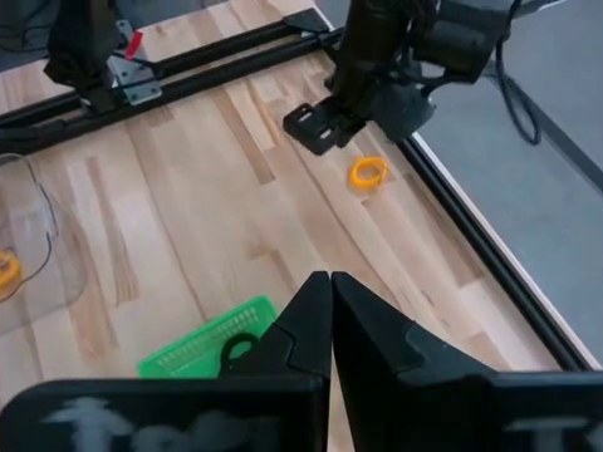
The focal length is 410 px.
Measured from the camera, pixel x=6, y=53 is 146.5 cm away.
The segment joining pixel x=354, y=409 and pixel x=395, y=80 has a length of 36.1 cm.
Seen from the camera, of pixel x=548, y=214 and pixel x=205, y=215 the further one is pixel x=548, y=214.
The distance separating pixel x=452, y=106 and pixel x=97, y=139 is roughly 150.1 cm.
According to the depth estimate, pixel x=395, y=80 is 38.9 cm from the camera.
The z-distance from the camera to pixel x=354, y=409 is 8.2 cm.
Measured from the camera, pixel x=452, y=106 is 171.0 cm away.
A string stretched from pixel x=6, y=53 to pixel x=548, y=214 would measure 206.4 cm.
